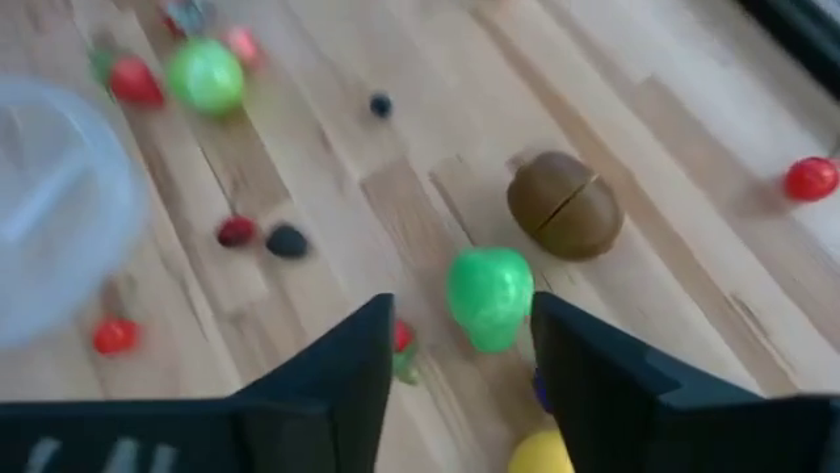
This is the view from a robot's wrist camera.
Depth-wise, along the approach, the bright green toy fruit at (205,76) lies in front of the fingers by 211 mm.
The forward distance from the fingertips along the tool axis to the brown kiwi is 120 mm.
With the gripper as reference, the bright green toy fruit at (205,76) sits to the left.
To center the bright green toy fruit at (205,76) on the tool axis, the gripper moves 162 mm left and 58 mm up.
